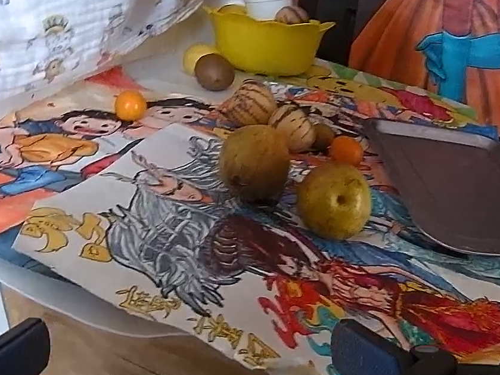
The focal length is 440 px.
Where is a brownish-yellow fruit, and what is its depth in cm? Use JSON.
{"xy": [254, 158], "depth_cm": 30.3}
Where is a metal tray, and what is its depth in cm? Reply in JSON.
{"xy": [462, 187], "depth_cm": 39.1}
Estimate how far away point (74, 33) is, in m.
0.412
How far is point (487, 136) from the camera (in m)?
0.494
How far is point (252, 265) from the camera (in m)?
0.244
